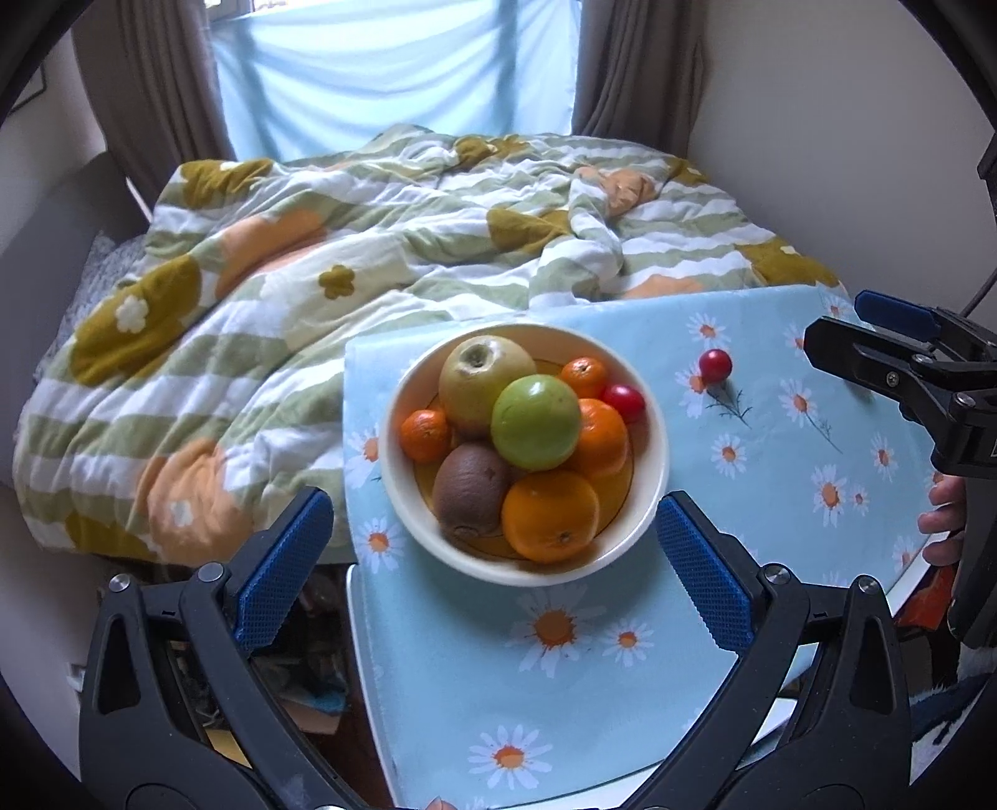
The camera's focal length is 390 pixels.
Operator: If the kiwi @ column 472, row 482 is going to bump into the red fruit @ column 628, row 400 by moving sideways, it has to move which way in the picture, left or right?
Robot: right
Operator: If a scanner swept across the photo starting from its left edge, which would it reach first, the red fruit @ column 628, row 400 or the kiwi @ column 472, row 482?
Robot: the kiwi
